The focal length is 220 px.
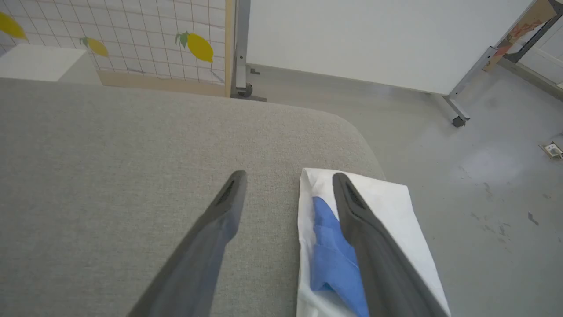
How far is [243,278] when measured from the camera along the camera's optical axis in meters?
0.19

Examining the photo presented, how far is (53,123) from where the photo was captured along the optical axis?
24.4cm

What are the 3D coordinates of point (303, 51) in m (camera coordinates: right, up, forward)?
(0.097, 0.461, 0.929)

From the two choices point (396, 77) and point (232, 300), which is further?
point (396, 77)

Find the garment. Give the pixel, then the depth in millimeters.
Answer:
[334, 262], 173 millimeters

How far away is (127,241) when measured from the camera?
0.610ft

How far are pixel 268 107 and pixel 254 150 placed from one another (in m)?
0.11

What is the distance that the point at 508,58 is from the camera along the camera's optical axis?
1951mm

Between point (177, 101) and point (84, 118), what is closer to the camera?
point (84, 118)

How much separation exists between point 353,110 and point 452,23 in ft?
1.73

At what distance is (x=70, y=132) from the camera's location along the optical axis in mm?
240

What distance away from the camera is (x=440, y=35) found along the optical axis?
907mm

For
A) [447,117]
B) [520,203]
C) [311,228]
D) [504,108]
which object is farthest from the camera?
[504,108]

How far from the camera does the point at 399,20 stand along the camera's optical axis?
0.85m

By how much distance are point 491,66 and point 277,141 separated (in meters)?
2.44

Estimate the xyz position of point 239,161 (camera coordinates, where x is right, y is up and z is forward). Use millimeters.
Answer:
(-53, -3, 271)

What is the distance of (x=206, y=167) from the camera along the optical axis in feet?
0.83

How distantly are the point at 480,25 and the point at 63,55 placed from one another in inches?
62.42
